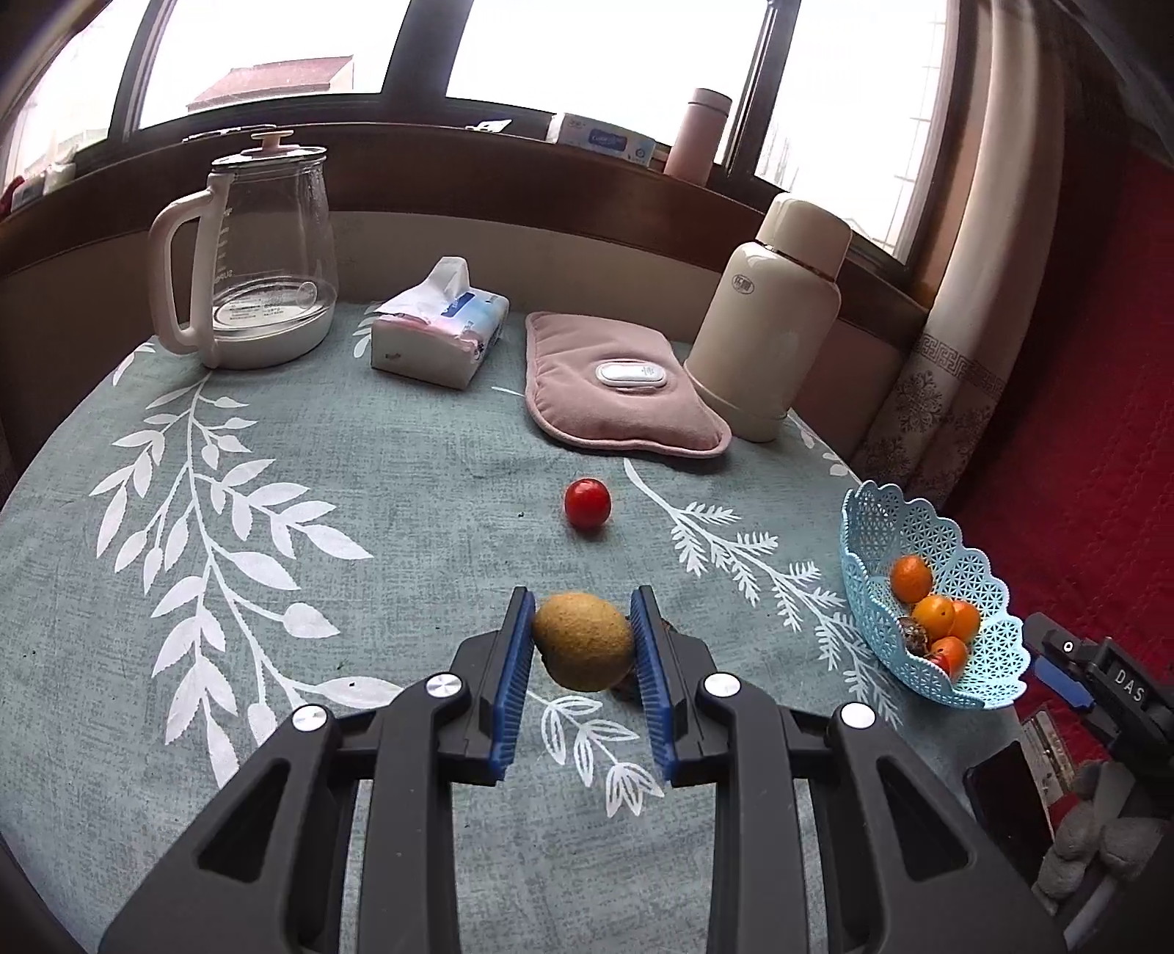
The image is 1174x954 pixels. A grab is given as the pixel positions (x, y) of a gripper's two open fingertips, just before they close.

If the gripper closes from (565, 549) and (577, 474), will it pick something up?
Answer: Yes

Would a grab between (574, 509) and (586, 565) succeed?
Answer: No

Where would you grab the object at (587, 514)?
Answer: [[564, 476], [607, 551]]

